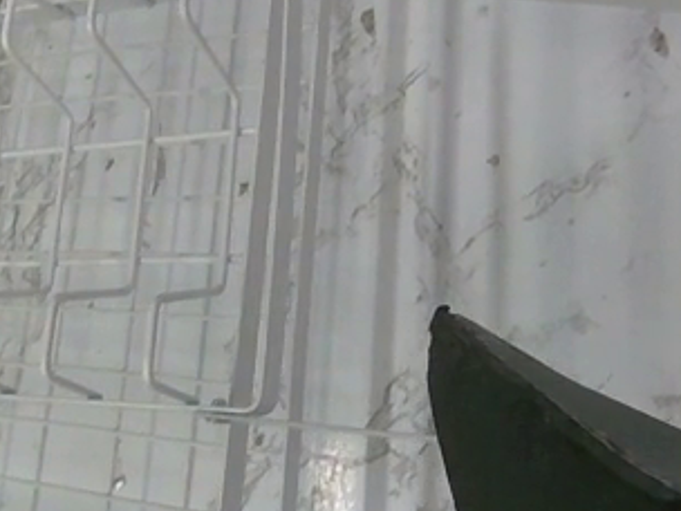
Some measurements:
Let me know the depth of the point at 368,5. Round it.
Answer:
About 17 inches.
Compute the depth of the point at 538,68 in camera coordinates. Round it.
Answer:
About 15 inches.
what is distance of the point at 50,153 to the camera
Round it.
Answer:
About 19 inches.
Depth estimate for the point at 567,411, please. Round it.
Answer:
About 4 inches.
